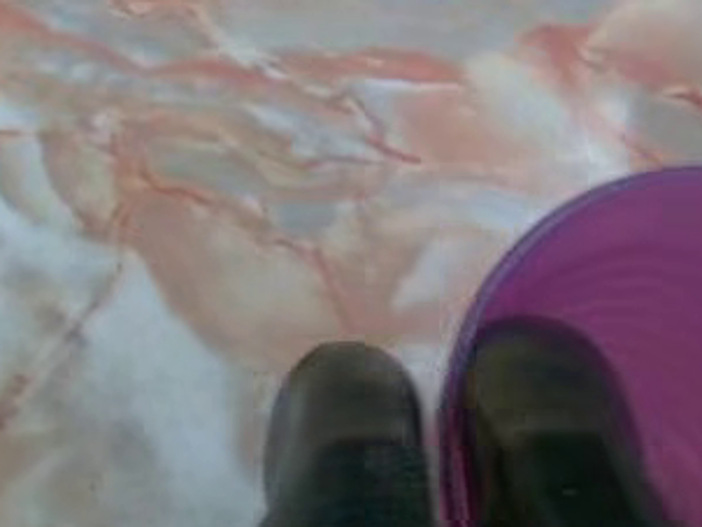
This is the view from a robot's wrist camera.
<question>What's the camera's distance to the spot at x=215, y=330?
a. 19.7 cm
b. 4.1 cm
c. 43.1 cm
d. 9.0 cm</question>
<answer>a.</answer>
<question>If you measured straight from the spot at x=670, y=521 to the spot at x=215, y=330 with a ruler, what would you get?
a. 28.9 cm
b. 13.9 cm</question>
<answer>b.</answer>
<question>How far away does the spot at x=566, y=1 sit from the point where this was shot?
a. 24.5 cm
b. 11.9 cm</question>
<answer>a.</answer>
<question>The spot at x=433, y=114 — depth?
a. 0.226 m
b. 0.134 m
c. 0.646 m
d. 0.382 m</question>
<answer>a.</answer>
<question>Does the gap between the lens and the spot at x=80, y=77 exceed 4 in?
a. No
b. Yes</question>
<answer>b.</answer>
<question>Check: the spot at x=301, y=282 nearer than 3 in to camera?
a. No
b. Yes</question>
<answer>a.</answer>
